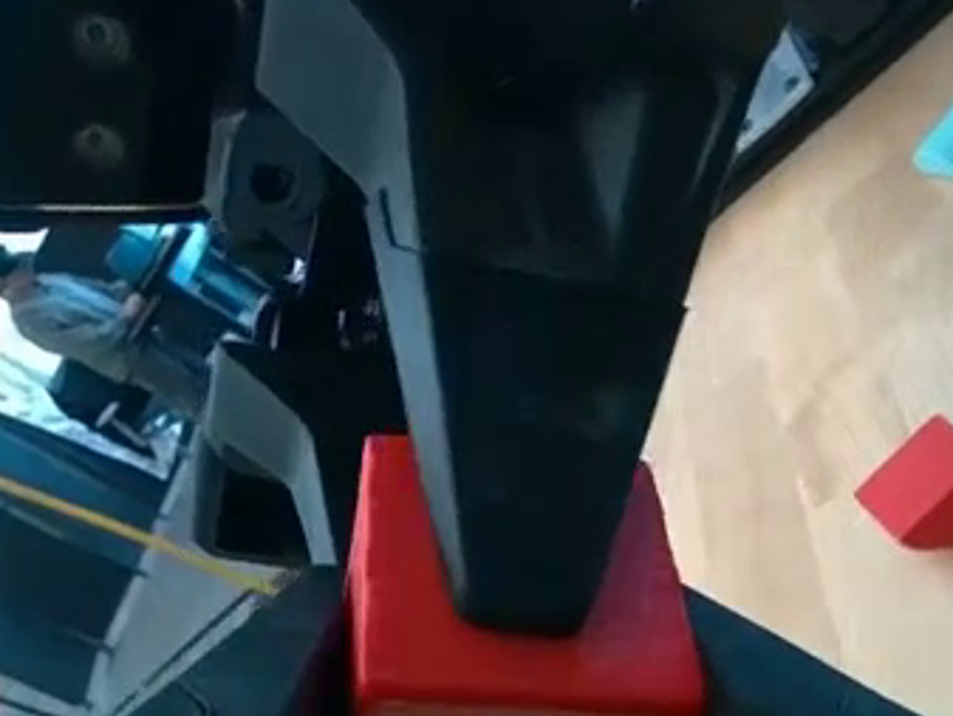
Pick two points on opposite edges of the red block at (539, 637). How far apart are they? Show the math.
True span ~ 3.1 cm
Edge pixels: (355, 629), (694, 644)
Span in pixels = sqrt((694 - 355)**2 + (644 - 629)**2) = 339 px
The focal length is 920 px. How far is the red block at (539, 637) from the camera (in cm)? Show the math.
Depth = focal length * true span / span in pixels = 920 * 3.1 / 339 = 8.4 cm
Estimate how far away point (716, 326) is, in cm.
46.8
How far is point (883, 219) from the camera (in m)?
0.403
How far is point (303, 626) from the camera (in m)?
0.083
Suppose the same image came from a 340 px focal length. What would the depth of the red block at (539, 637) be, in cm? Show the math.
Depth = focal length * true span / span in pixels = 340 * 3.1 / 339 = 3.1 cm
